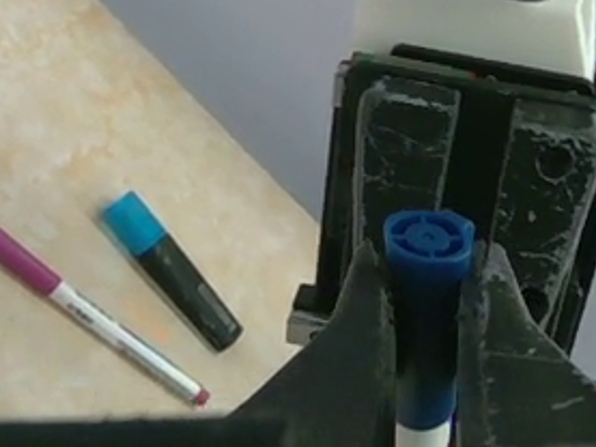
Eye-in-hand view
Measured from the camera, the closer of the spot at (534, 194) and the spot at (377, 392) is the spot at (377, 392).
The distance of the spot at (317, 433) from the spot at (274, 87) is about sixty-eight centimetres.
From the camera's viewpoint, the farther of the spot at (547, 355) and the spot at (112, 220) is the spot at (112, 220).
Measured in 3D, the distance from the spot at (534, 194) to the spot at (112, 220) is thirty-eight centimetres.
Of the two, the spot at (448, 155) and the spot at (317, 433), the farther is the spot at (448, 155).
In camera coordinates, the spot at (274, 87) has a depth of seventy-five centimetres.
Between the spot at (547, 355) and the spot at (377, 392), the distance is two centimetres.
